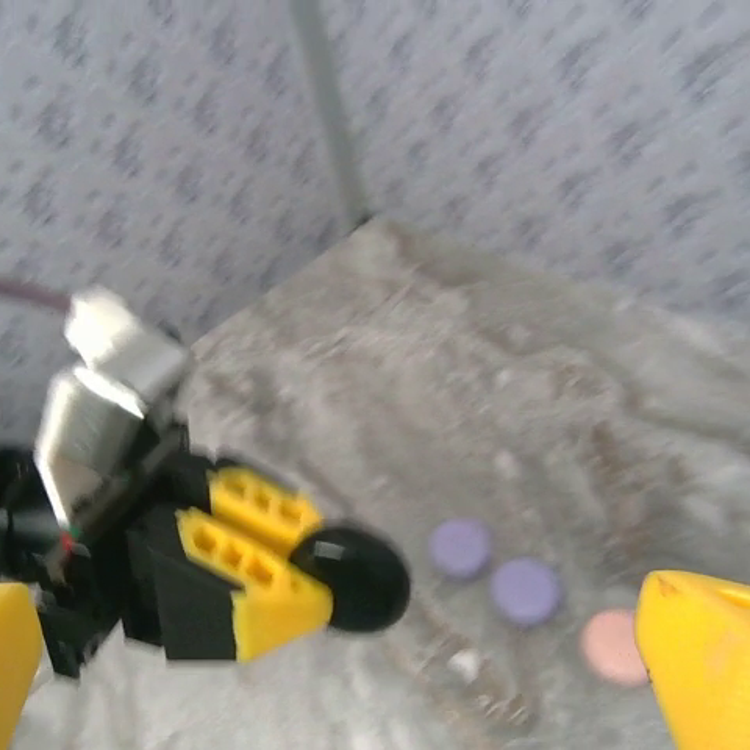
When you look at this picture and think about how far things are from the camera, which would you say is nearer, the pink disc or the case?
The case.
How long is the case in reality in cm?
Approx. 4.4 centimeters.
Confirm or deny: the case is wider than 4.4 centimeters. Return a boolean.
False
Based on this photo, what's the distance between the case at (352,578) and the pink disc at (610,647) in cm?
Approx. 26.8 centimeters.
